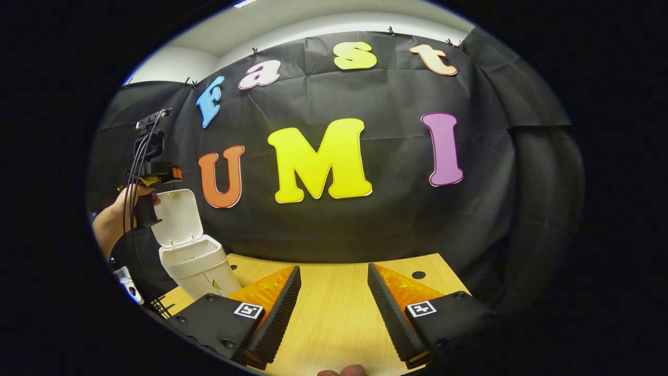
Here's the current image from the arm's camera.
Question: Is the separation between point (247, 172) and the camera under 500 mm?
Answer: no

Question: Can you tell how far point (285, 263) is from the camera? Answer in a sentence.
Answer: Seen from the camera, point (285, 263) lies at a depth of 692 mm.

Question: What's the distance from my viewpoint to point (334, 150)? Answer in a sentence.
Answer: The camera sees point (334, 150) at a depth of 564 mm.

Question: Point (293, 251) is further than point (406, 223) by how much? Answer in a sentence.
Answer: Taking point (406, 223) as the reference, point (293, 251) is farther away by 92 mm.

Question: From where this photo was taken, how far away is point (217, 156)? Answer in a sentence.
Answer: Point (217, 156) lies at roughly 638 mm from the camera.

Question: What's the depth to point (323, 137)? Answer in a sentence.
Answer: Point (323, 137) lies at roughly 567 mm from the camera.

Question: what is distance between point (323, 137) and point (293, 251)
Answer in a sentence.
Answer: Taking depth into account, point (323, 137) and point (293, 251) are 544 mm apart.

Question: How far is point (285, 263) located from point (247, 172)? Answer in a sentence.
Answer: A straight line from point (285, 263) to point (247, 172) would be 493 mm long.

